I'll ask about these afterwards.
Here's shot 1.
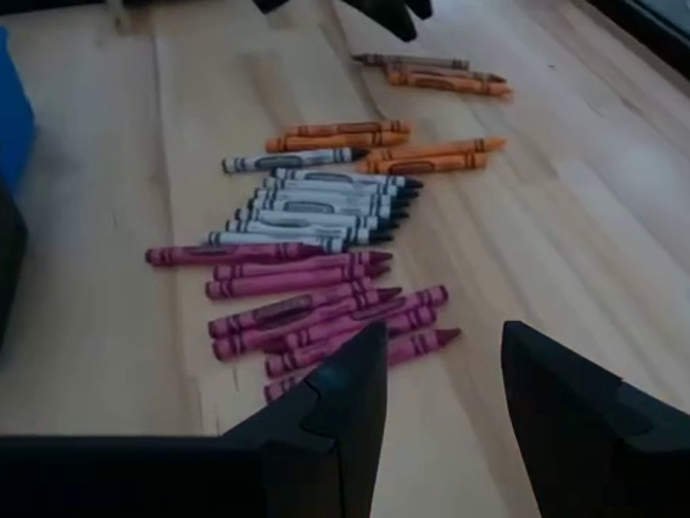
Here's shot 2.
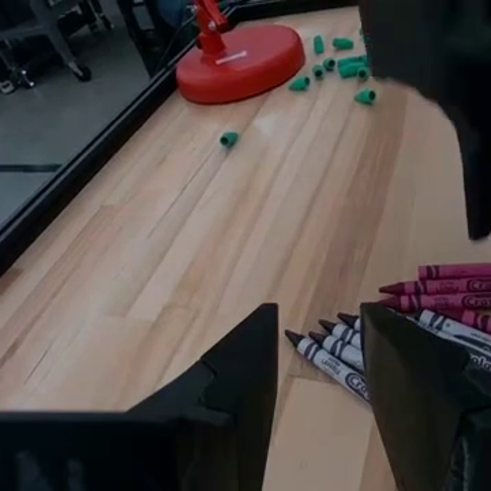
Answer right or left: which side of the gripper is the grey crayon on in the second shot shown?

right

